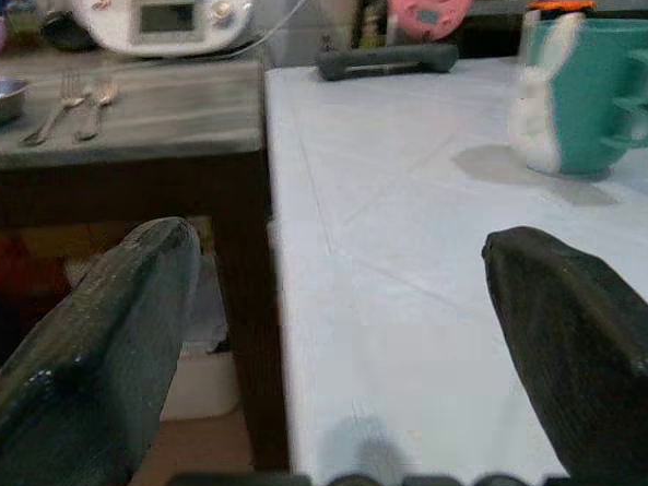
Quick one: pixel (x=91, y=25) nearer the lens than pixel (x=515, y=151)? -> no
3 cm — is pixel (x=47, y=324) closer than that to the camera? -> no
Measured from the camera, is pixel (x=348, y=75) farther than pixel (x=143, y=319)? -> yes
Where along the depth axis is pixel (x=510, y=213), counting from the camera? Round it. -> 27 cm
